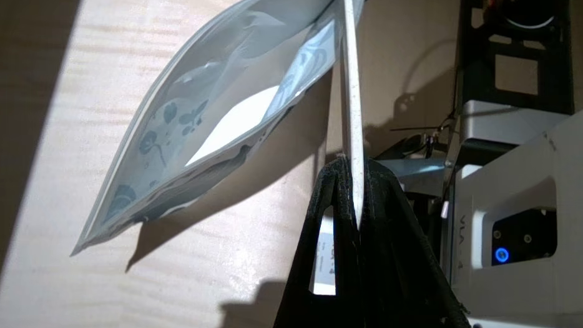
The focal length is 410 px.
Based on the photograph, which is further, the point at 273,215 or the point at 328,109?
the point at 328,109

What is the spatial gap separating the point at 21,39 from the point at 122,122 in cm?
10.6

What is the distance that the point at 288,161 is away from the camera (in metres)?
0.326

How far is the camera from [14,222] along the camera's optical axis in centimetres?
29.5

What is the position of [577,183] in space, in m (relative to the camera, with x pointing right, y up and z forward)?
(0.198, -0.013, 0.267)

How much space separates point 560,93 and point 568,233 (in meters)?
0.337

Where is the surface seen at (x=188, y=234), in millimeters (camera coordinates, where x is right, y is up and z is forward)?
(-75, -52, 301)

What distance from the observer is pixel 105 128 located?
321 millimetres

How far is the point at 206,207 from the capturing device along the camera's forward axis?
0.309 m

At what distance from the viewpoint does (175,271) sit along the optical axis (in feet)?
0.960

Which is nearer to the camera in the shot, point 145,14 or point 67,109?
point 67,109

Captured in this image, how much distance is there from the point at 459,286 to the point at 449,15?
115.2 cm

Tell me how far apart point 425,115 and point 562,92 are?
70.6cm

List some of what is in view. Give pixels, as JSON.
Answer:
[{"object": "bulging printed bag", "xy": [201, 124]}]

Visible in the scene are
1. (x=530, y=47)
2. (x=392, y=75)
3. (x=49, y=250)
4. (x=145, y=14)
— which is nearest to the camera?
(x=49, y=250)

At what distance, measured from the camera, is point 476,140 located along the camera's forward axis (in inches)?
19.40

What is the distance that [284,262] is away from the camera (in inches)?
11.85

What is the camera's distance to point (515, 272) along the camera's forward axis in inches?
12.90
